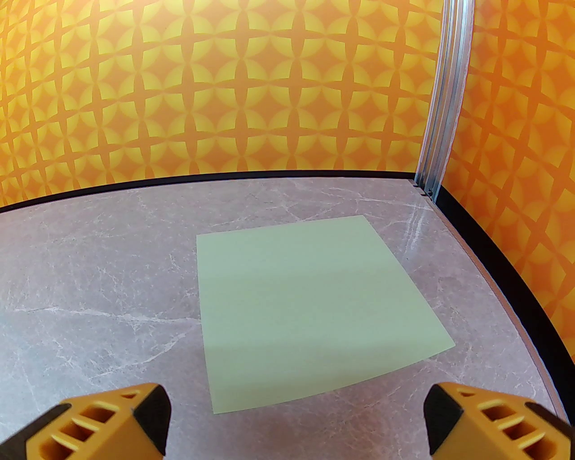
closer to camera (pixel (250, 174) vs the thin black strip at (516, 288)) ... the thin black strip at (516, 288)
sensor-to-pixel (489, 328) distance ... 21 centimetres
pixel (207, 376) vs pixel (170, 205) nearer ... pixel (207, 376)
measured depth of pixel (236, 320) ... 21 centimetres
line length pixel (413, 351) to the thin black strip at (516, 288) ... 18 centimetres
